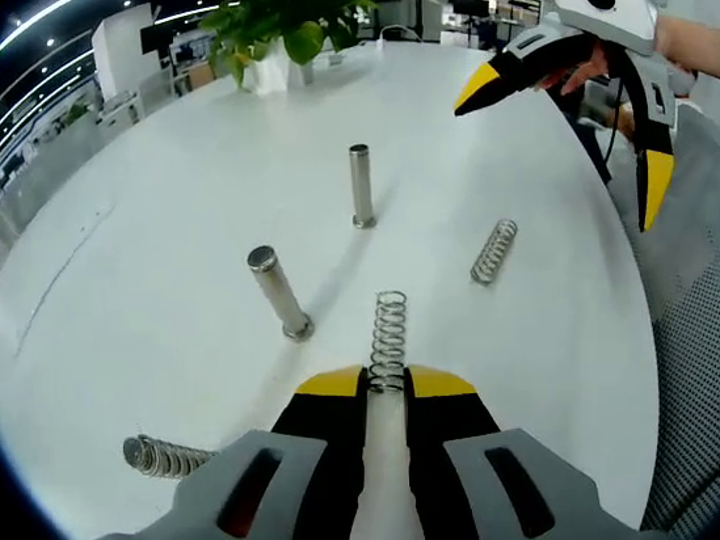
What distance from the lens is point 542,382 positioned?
11.2 centimetres

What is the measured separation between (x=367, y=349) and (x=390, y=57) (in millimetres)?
966

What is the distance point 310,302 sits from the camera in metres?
0.16

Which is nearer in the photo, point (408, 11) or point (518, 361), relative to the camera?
point (518, 361)

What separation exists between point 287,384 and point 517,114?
0.47 metres

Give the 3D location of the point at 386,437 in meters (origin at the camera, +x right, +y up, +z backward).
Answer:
(0.010, -0.075, -0.107)

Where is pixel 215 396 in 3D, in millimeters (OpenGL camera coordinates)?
(-77, -68, -122)

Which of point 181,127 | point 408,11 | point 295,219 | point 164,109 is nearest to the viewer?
point 295,219

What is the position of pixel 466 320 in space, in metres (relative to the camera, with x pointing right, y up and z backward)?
(0.057, -0.028, -0.141)

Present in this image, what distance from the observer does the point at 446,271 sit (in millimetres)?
162

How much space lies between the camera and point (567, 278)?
14.8cm

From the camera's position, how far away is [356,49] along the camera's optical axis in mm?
946

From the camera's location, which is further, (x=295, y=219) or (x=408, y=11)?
(x=408, y=11)

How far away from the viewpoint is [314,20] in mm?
344

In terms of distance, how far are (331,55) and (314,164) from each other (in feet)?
2.17

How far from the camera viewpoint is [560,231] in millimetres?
176

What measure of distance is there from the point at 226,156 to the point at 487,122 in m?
0.35

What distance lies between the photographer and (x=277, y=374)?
0.13m

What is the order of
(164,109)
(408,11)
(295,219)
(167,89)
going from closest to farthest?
(295,219) → (164,109) → (167,89) → (408,11)

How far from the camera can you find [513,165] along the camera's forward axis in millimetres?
237

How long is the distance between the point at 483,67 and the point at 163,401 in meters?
0.31

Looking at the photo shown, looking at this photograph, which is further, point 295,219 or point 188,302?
point 295,219

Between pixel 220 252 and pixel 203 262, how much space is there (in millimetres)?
15
